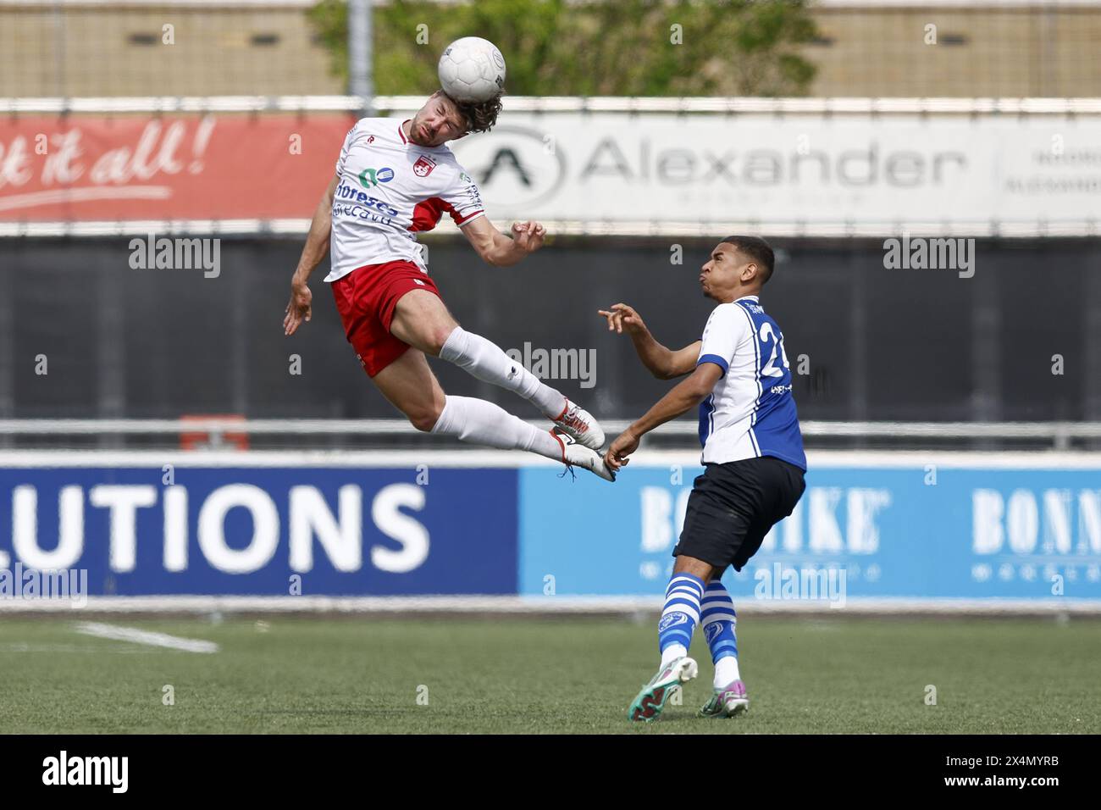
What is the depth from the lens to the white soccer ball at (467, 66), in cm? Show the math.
Edge pixels: (437, 69), (505, 69)
Physical size parallel to the image plane ≈ 26.7 cm
Size in the image = 505 − 437 = 68 px
Focal length ≈ 1800 px
Distance from the camera = focal length × physical size ÷ size in the image = 1800 × 26.7 ÷ 68 = 706.8 cm
